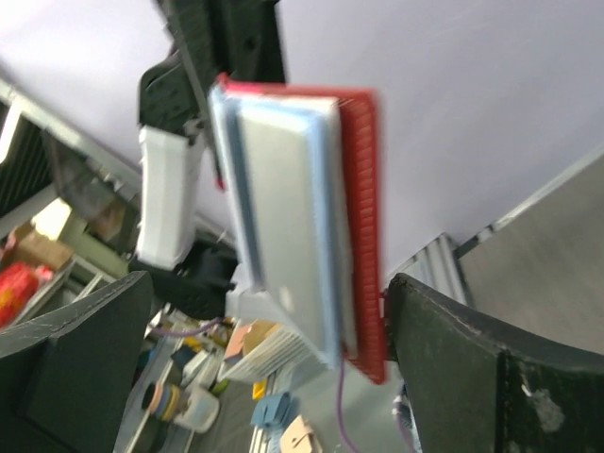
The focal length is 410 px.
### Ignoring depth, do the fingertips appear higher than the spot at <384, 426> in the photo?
yes

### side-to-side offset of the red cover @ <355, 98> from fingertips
right by 1.0 inches

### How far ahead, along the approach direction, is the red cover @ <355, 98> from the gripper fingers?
approx. 0.6 inches

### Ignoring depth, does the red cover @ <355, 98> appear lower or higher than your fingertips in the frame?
higher

